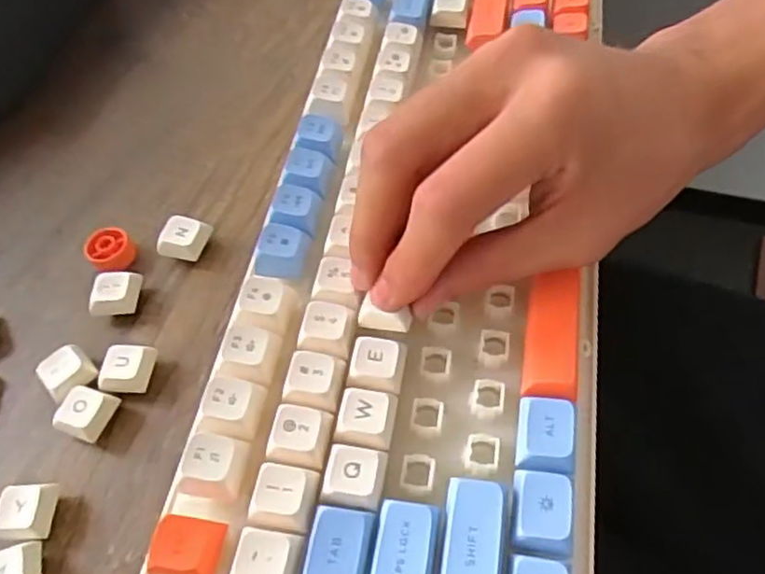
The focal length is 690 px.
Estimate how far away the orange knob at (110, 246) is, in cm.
29.7
